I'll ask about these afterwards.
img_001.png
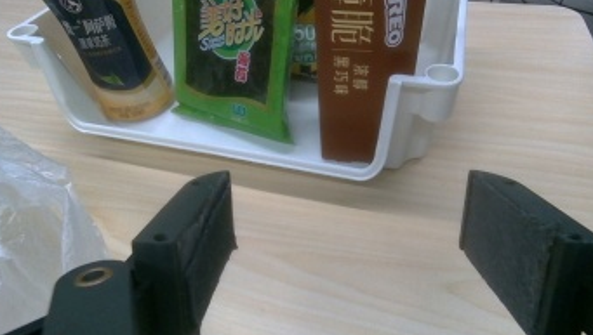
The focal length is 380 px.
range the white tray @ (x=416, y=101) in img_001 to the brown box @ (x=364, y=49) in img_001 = 3.8 cm
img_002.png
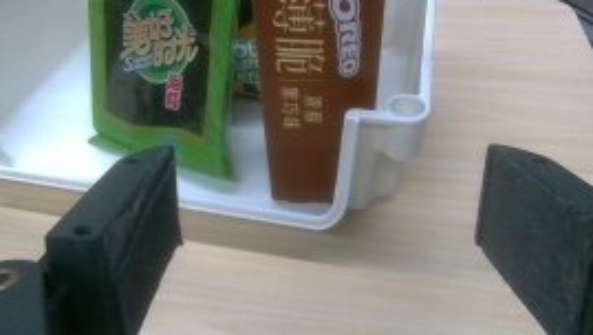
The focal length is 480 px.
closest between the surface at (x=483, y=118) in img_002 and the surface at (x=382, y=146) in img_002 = the surface at (x=382, y=146) in img_002
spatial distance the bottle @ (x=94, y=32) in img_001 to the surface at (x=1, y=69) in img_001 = 21.3 cm
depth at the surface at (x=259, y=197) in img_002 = 27.9 cm
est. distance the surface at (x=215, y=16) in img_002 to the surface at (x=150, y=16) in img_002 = 4.5 cm
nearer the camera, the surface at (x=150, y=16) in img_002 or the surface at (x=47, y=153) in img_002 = the surface at (x=150, y=16) in img_002
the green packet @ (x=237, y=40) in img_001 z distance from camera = 26.1 cm
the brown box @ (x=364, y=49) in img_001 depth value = 19.5 cm
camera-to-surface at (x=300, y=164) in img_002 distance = 24.9 cm
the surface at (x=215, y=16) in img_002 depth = 24.8 cm
